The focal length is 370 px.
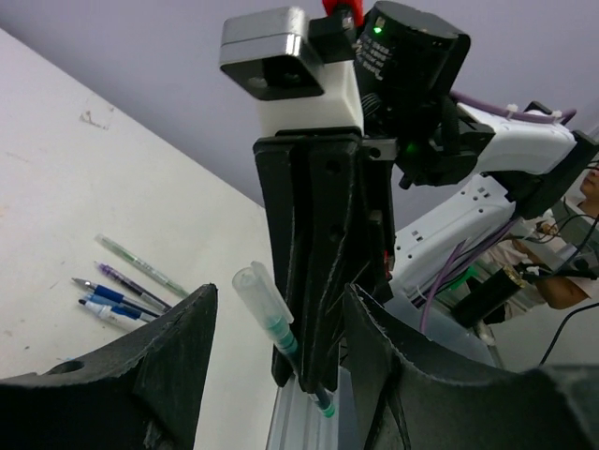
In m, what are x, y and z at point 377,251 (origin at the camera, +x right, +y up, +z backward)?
(0.042, -0.014, -0.211)

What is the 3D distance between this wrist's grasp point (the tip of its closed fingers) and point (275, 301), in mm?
9

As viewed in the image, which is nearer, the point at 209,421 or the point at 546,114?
the point at 209,421

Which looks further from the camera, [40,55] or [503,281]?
[503,281]

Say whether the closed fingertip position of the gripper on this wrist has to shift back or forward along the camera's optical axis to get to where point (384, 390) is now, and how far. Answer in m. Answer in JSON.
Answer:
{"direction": "back", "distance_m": 0.069}

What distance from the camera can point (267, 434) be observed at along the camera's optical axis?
1.297 feet

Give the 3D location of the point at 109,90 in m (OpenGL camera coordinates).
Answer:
(-0.386, 0.271, -0.715)

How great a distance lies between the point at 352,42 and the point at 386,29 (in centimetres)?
6.2

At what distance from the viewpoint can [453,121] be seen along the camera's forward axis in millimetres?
266

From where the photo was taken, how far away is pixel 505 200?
1.483 feet

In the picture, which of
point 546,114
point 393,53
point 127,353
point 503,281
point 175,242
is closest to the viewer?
point 127,353

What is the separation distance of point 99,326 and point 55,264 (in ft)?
0.284

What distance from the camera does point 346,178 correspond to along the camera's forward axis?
0.572 ft

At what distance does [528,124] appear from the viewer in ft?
1.204

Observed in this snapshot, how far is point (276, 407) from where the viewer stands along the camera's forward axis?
426 mm

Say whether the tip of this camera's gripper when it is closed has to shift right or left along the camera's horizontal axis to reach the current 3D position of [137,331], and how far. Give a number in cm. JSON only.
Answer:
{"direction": "left", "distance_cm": 3.5}

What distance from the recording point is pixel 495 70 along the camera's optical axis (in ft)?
2.093

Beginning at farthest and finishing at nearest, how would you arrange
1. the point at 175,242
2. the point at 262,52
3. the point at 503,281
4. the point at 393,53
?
the point at 503,281 → the point at 175,242 → the point at 393,53 → the point at 262,52

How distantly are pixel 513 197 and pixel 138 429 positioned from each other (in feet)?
1.590

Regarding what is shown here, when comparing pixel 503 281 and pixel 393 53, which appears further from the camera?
pixel 503 281

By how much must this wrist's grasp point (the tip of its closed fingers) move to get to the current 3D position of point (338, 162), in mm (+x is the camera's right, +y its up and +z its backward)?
(24, 56, -27)

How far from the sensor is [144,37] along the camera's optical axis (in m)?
0.666

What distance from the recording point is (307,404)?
1.481ft

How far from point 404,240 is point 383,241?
28.6 cm

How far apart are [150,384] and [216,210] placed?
0.582 metres

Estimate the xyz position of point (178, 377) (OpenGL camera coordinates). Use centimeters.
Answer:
(-3.2, -3.8, -9.2)

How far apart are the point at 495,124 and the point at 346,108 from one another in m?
0.217
